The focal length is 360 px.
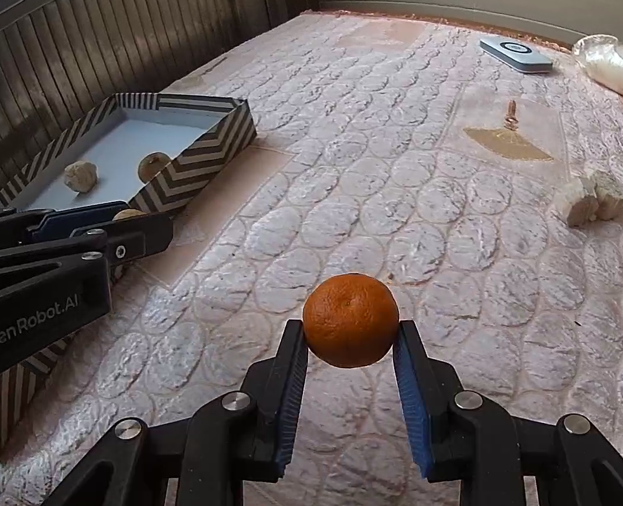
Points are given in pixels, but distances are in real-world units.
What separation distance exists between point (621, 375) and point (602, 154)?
0.646ft

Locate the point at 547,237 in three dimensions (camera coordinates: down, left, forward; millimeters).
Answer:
(-8, -139, 181)

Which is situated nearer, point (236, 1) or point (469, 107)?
point (469, 107)

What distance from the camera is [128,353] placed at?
0.575 ft

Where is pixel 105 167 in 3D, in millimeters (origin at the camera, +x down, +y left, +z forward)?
(-81, 205, 309)

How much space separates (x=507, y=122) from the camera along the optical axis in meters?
0.262

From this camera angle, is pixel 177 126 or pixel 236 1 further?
pixel 236 1

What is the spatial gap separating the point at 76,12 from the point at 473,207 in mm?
558

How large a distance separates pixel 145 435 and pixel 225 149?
228 millimetres

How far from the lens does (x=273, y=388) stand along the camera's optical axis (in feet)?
0.282

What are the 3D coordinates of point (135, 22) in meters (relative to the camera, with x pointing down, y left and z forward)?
(-0.360, 0.290, 0.441)

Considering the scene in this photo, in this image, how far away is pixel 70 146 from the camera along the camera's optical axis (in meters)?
0.330

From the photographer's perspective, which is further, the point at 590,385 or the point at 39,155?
the point at 39,155

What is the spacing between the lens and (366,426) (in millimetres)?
137

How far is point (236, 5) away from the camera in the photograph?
0.590 meters

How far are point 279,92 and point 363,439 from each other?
0.328 meters

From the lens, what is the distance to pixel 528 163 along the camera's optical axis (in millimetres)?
226

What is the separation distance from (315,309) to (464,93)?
28.9 centimetres

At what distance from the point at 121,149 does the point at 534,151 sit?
379mm

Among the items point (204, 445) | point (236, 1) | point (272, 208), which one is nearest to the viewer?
point (204, 445)

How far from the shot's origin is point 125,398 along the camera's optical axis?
159 millimetres

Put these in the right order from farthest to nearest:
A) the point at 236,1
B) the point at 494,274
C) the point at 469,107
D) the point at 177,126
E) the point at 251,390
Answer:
the point at 236,1 > the point at 177,126 > the point at 469,107 > the point at 494,274 > the point at 251,390

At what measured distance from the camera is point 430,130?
10.42 inches
